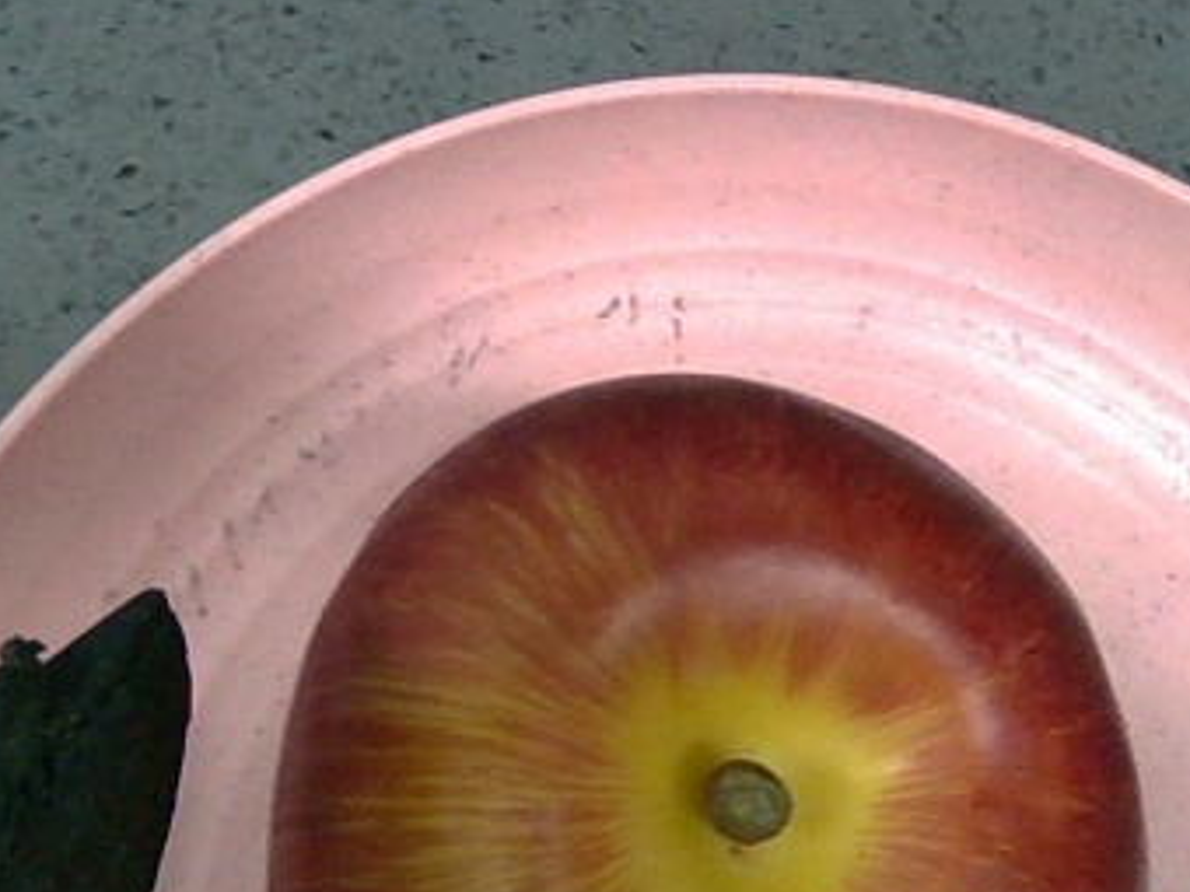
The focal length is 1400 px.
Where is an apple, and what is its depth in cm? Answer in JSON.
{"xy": [712, 813], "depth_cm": 10.2}
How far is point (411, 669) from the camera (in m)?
0.105
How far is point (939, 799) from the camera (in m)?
0.105
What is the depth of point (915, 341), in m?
0.194
